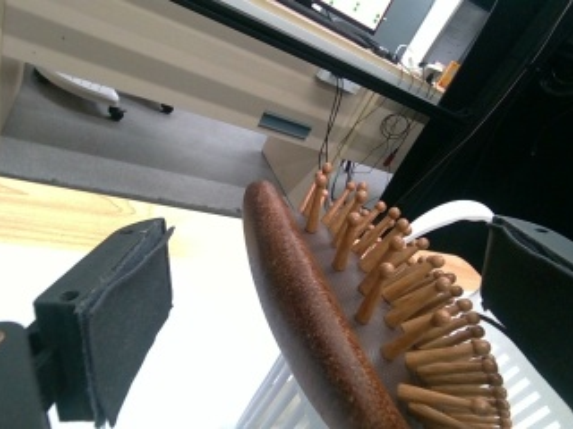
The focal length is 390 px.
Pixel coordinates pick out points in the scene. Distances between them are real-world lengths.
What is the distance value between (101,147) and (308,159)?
32.81 inches

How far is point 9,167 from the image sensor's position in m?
1.169

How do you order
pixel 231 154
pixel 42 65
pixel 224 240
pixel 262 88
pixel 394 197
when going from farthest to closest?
1. pixel 231 154
2. pixel 394 197
3. pixel 262 88
4. pixel 42 65
5. pixel 224 240

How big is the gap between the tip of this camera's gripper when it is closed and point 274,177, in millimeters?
1817

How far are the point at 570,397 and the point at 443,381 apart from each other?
30 millimetres

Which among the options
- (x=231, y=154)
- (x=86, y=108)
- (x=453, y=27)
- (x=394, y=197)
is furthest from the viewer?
(x=453, y=27)

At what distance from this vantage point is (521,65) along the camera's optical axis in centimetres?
116.0

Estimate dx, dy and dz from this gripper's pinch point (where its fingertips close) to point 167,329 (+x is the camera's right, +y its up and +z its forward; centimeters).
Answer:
(-8.2, -6.3, 12.2)

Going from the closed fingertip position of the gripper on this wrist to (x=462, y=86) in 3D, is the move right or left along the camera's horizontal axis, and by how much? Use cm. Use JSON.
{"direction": "right", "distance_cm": 55.1}

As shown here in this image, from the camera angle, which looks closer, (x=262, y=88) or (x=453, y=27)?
(x=262, y=88)

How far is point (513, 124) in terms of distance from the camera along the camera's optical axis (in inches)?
49.90

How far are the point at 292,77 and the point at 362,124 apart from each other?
14.44 inches

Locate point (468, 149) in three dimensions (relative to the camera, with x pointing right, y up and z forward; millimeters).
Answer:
(602, 216, 1281)

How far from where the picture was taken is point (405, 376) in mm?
64

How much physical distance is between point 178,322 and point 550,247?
0.702 ft

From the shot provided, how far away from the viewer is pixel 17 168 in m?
1.173

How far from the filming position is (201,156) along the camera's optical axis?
5.757 ft

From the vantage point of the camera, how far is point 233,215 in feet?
4.971

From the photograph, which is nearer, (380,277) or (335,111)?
(380,277)

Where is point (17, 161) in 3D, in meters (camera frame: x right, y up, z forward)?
(-0.837, 0.164, 1.199)

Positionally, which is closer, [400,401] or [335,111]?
[400,401]

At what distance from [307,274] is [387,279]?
0.051 feet

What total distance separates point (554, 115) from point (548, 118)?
17 millimetres

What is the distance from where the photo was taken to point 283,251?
0.082 m

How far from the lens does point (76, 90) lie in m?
1.557

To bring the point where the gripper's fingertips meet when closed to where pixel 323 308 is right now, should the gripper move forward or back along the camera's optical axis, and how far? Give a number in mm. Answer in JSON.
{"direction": "back", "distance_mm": 42}

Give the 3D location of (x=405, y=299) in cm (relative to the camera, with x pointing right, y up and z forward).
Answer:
(2.2, -1.6, 7.1)
